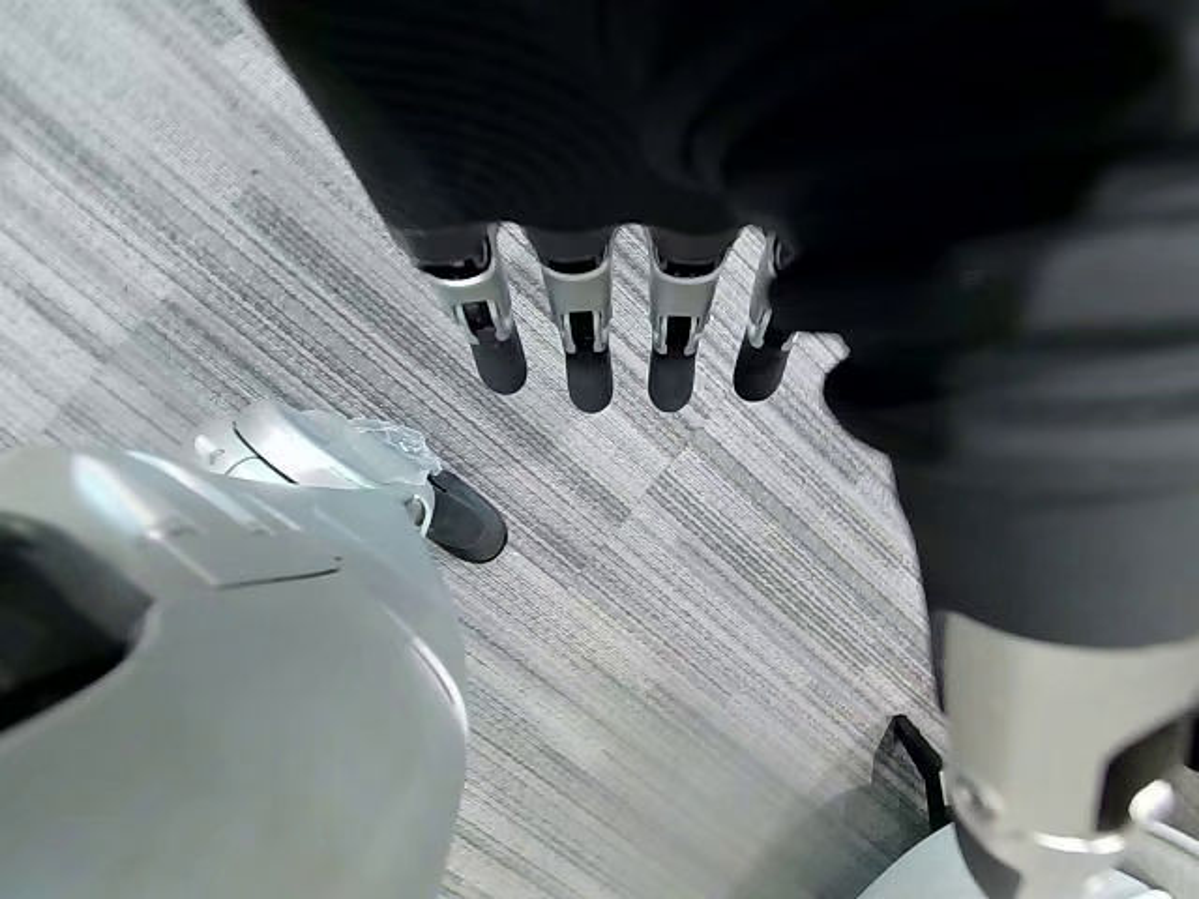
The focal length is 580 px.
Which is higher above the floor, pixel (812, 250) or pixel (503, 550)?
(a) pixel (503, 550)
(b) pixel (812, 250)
b

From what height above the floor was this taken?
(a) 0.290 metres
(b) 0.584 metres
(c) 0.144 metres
b

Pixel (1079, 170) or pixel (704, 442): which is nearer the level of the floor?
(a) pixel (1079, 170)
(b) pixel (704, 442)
b

